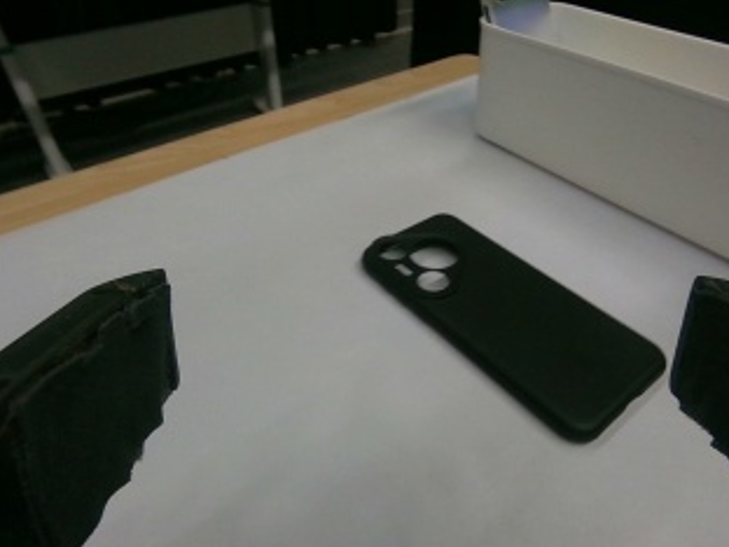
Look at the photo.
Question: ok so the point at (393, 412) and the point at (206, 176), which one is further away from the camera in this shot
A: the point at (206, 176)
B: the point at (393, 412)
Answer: A

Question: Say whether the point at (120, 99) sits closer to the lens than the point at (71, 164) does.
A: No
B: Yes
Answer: A

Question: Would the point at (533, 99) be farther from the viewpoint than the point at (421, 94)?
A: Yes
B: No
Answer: B

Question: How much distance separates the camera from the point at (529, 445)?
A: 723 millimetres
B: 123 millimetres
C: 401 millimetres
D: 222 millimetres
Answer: D

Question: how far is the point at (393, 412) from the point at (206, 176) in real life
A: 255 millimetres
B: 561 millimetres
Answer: A

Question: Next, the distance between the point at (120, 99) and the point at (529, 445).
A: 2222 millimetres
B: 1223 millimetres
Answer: A

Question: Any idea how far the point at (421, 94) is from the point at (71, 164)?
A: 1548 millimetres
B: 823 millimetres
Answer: A

